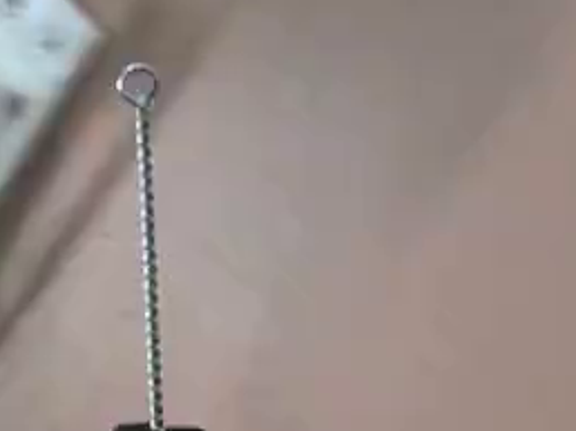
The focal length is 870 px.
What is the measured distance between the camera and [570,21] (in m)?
0.25

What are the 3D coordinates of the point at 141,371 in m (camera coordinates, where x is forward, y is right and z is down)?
(0.318, -0.054, 0.057)

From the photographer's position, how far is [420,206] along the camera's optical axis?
10.47 inches

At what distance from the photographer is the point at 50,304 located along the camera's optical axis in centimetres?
34.5

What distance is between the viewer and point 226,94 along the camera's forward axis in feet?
1.00

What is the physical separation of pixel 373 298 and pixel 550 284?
53mm

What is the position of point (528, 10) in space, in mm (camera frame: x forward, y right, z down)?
(252, 68, -59)

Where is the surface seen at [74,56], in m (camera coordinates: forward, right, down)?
(0.331, -0.084, -0.062)

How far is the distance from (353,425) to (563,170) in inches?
3.92

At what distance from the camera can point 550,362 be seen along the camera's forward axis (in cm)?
24.5

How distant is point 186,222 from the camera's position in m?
0.31

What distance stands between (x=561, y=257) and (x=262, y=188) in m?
0.10

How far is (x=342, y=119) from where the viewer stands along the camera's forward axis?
0.920 feet

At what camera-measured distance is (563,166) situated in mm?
245

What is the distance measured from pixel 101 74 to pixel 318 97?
99 millimetres

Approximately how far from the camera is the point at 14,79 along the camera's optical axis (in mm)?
338

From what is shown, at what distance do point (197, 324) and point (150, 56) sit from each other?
0.336 ft
